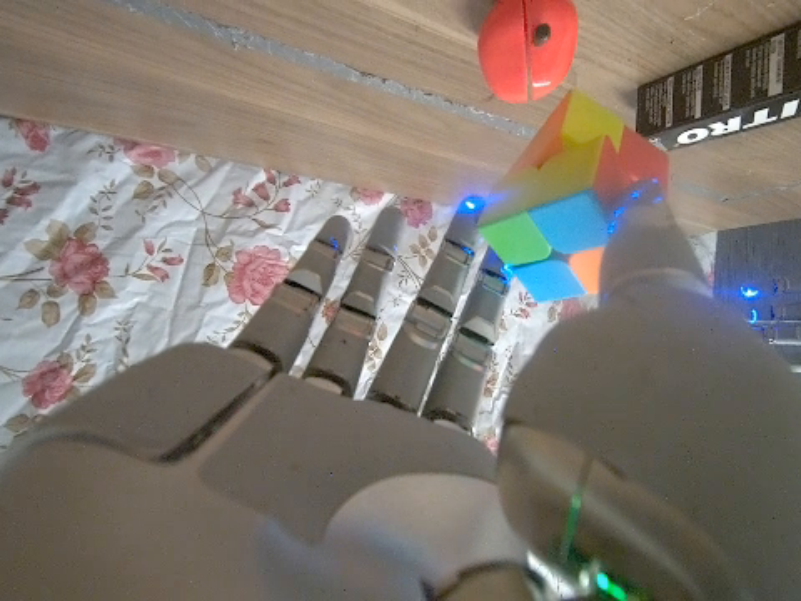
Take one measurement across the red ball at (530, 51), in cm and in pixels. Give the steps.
True size ≈ 5.7 cm
Edge pixels: (478, 51), (574, 51)
Apparent size = 574 − 478 = 96 px
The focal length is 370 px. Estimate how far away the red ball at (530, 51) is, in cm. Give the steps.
Distance from the camera = focal length × true size / apparent size = 370 × 5.7 / 96 = 22.0 cm
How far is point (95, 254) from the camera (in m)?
0.443
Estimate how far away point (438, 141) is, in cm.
42.4
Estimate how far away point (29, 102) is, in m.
0.374
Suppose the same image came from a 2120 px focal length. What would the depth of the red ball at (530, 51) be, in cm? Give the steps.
Distance from the camera = focal length × true size / apparent size = 2120 × 5.7 / 96 = 125.9 cm
